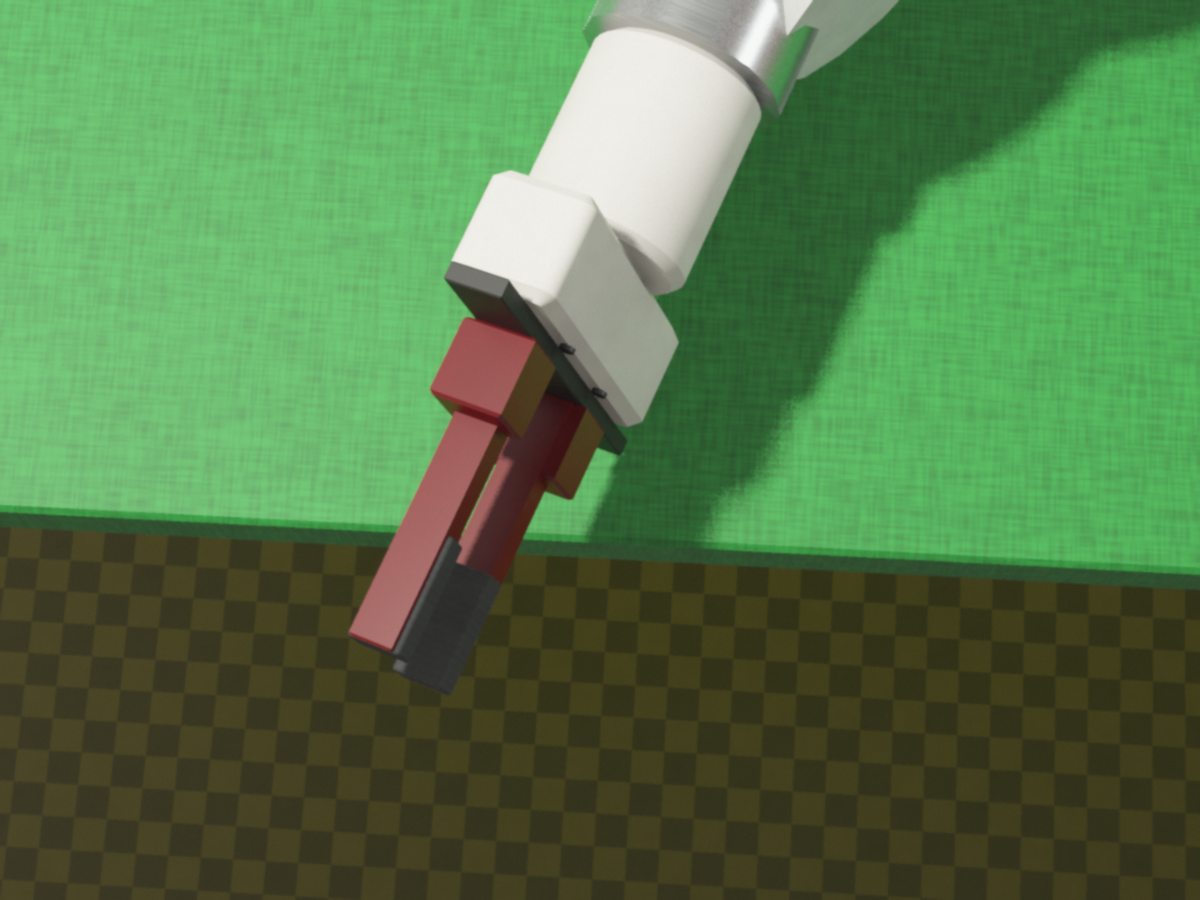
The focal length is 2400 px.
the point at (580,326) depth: 67.5 centimeters.
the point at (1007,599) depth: 171.7 centimeters.
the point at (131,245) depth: 80.8 centimeters.
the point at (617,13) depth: 70.2 centimeters.
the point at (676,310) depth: 80.0 centimeters.
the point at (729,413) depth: 79.1 centimeters.
